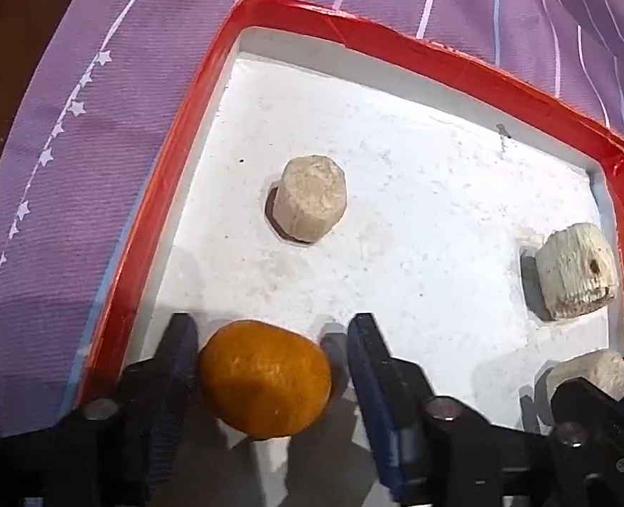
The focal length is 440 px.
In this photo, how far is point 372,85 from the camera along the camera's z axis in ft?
0.569

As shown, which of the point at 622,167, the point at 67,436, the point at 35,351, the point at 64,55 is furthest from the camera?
the point at 622,167

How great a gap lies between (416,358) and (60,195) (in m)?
0.133

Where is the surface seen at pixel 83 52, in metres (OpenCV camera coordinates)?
(-0.090, -0.079, 0.143)

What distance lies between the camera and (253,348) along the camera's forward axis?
0.341 ft

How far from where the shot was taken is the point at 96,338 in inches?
3.73

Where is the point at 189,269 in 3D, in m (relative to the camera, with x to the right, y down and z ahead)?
(-0.038, 0.005, 0.134)

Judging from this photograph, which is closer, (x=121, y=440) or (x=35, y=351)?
(x=121, y=440)

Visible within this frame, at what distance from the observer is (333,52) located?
16.2 centimetres

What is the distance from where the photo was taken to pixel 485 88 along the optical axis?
169mm

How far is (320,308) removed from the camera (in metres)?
0.140

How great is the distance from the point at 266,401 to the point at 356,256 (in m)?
0.064

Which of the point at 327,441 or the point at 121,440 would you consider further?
the point at 327,441

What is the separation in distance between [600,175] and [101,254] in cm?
23.0

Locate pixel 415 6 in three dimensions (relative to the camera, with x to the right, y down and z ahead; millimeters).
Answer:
(52, -116, 180)

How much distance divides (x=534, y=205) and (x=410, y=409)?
0.440 ft

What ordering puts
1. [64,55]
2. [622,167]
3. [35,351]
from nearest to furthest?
[35,351]
[64,55]
[622,167]

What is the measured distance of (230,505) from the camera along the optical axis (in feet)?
0.372

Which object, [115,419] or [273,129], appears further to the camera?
[273,129]

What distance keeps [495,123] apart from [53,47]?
7.82 inches

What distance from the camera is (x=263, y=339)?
106 mm

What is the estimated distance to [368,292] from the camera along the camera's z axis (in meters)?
0.146

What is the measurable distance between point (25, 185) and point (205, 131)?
2.74 inches
